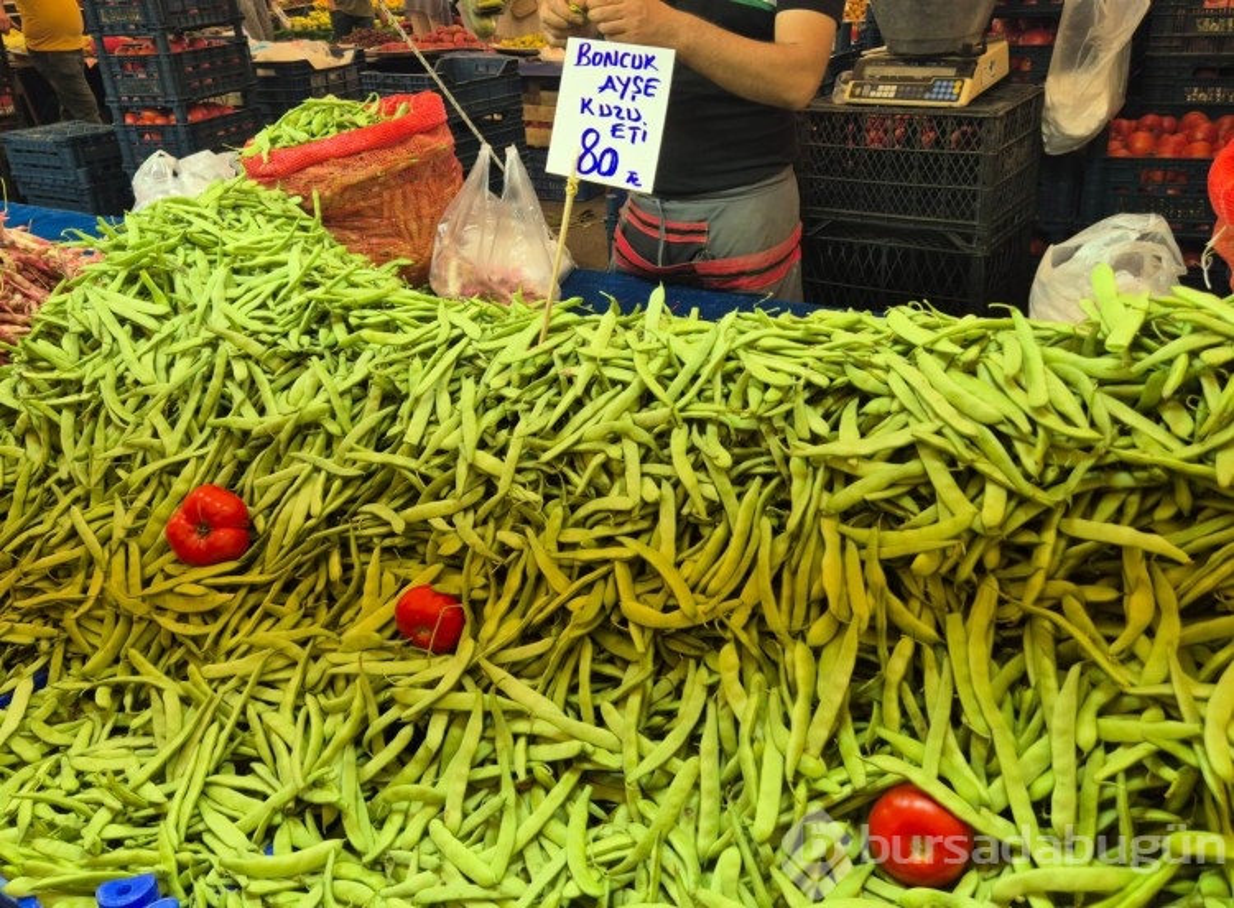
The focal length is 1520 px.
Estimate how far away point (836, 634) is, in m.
1.910
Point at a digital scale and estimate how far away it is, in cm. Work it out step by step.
Pixel: (927, 76)
Edges: (846, 88), (1009, 68)
Span in the image = sqrt((1009 - 846)**2 + (88 - 68)**2) = 164 px
Real span ~ 34.4 cm
Depth = focal length * real span / span in the image = 1520 * 34.4 / 164 = 318.8 cm
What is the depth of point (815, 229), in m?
3.344
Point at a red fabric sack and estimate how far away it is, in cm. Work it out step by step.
Pixel: (377, 181)
Edges: (245, 171), (461, 181)
Span in the image = sqrt((461 - 245)**2 + (181 - 171)**2) = 216 px
Real span ~ 41.1 cm
Depth = focal length * real span / span in the image = 1520 * 41.1 / 216 = 289.2 cm
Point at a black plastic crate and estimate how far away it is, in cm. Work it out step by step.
Pixel: (925, 162)
Edges: (797, 168), (1040, 155)
Span in the image = sqrt((1040 - 797)**2 + (168 - 155)**2) = 243 px
Real span ~ 50.8 cm
Depth = focal length * real span / span in the image = 1520 * 50.8 / 243 = 317.8 cm
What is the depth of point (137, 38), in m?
4.068
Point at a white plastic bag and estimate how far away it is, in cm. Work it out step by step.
Pixel: (1113, 247)
Edges: (1029, 295), (1173, 239)
Span in the image = sqrt((1173 - 1029)**2 + (295 - 239)**2) = 155 px
Real span ~ 28.3 cm
Depth = focal length * real span / span in the image = 1520 * 28.3 / 155 = 277.5 cm
